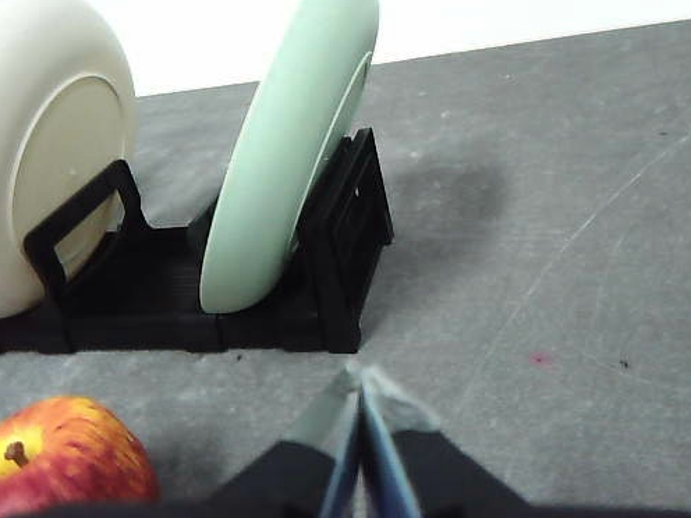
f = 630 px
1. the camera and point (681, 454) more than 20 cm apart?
Yes
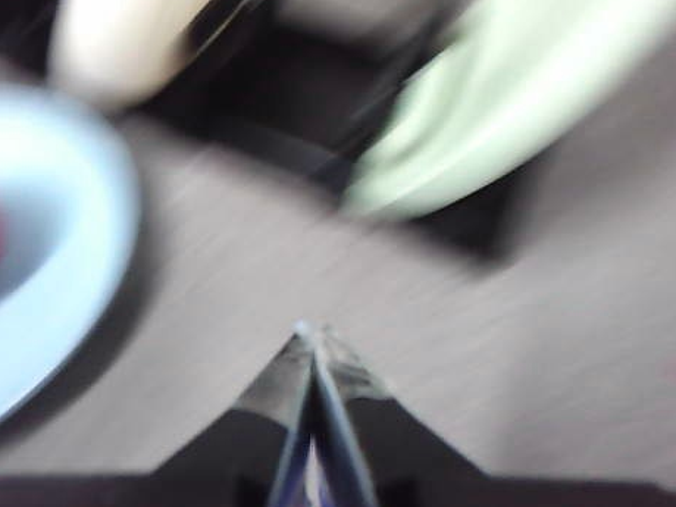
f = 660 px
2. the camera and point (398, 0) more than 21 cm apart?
Yes
